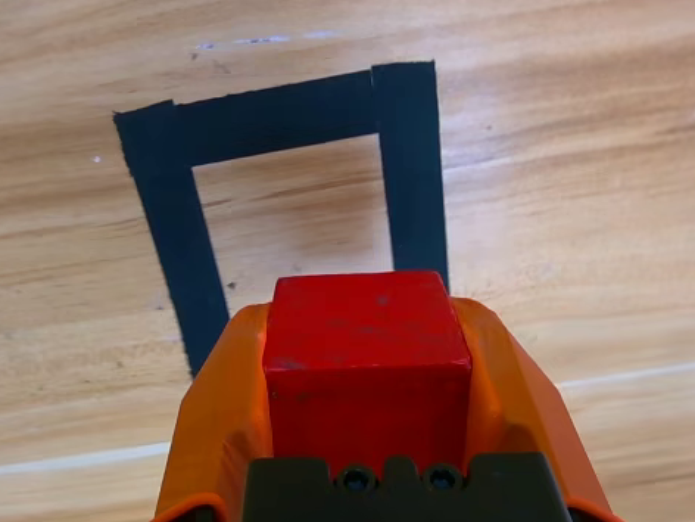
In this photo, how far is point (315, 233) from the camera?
203mm

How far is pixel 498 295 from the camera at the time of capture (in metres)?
0.22

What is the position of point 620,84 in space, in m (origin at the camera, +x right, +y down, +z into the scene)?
(0.088, -0.056, 0.191)

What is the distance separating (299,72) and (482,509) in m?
0.15

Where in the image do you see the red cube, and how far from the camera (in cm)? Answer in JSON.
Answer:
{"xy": [364, 353], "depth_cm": 11.2}

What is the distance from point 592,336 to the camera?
0.23 metres

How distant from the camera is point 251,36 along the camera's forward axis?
0.582 ft

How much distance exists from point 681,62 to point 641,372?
118 mm

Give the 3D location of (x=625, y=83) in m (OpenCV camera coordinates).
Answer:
(0.089, -0.057, 0.191)

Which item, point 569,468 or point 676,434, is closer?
point 569,468

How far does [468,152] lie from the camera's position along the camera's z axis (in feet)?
0.64

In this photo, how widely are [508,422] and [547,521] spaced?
2.6 centimetres

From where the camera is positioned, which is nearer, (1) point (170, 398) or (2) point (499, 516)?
(2) point (499, 516)

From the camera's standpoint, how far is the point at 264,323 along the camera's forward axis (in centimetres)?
12.3

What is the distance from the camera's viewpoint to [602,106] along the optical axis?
0.635ft

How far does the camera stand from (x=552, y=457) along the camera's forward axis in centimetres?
9.0

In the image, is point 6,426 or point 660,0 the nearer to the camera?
point 660,0

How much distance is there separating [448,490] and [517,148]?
5.72 inches
